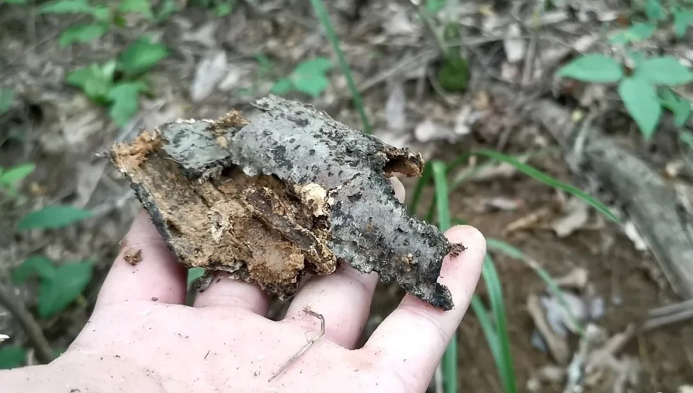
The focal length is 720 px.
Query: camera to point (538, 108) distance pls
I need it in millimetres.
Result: About 523 mm.
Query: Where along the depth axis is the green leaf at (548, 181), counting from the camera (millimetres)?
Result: About 370 mm.
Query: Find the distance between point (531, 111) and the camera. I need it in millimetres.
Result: About 522 mm.
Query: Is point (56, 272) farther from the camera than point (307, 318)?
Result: Yes.
